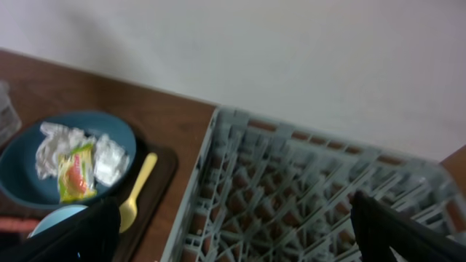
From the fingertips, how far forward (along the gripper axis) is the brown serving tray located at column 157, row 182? 29.2 centimetres ahead.
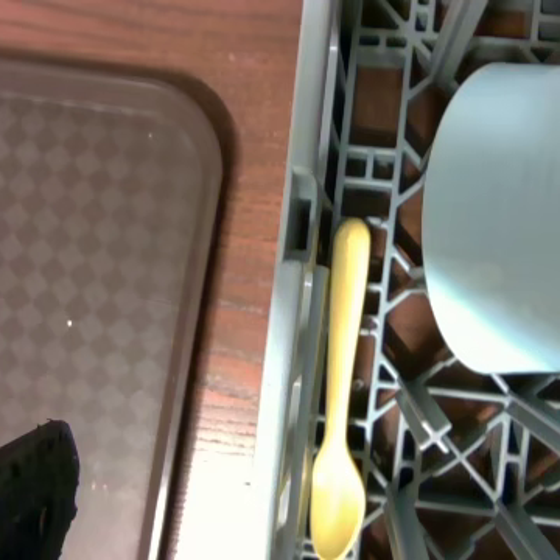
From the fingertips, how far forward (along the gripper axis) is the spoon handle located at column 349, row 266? 14.6 centimetres ahead.
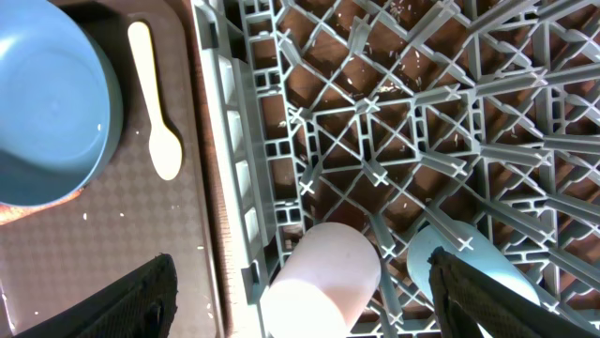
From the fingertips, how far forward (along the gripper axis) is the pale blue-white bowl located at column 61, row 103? 25.3 centimetres ahead.
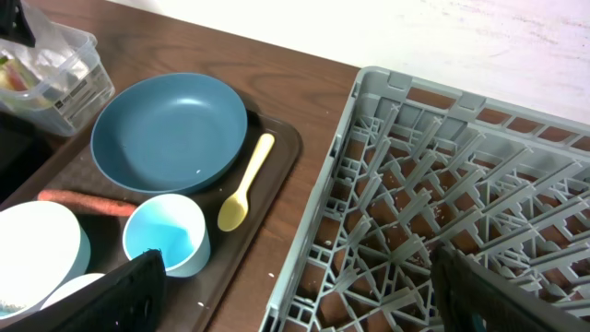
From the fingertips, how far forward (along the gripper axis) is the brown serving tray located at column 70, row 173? 29.1 centimetres ahead.
